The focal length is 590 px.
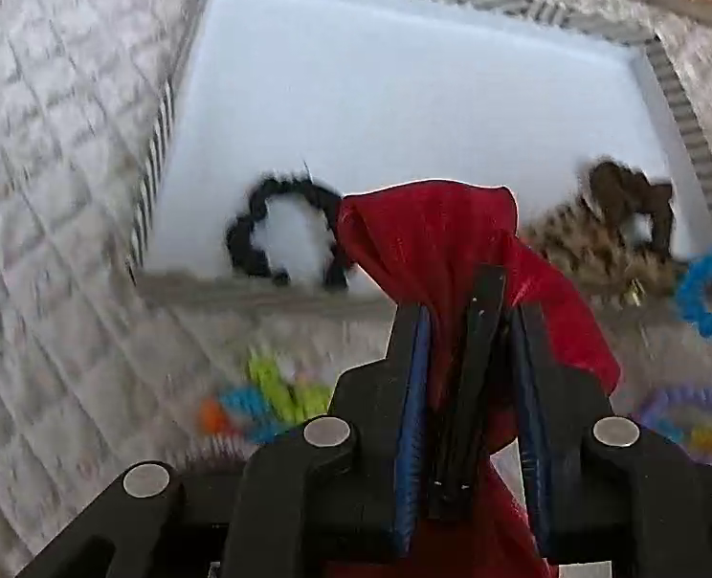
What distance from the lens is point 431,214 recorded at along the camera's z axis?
13.8cm

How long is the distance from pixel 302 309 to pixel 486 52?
0.744ft

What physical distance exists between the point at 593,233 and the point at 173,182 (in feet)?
0.693

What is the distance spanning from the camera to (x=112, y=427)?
0.236 m

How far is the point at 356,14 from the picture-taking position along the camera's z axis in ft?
1.177

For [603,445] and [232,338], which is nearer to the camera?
[603,445]

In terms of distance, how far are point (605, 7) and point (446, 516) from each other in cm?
48.6

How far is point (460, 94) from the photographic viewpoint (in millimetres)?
347

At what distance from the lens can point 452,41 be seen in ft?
1.201

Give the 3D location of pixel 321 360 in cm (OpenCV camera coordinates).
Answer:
(-1.6, 3.2, 26.6)

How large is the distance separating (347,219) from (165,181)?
0.539 ft

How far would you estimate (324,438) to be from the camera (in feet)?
0.274

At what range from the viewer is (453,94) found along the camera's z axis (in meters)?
0.346

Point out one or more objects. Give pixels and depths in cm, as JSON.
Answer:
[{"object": "black scrunchie", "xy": [282, 236], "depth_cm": 28.1}, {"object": "red bow hair clip", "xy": [435, 236], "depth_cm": 13.4}]

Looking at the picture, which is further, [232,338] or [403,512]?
[232,338]

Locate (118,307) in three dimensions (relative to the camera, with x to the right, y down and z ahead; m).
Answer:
(-0.110, 0.012, 0.259)

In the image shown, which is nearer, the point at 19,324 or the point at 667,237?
the point at 19,324

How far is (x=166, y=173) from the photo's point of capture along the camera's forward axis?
0.281 meters
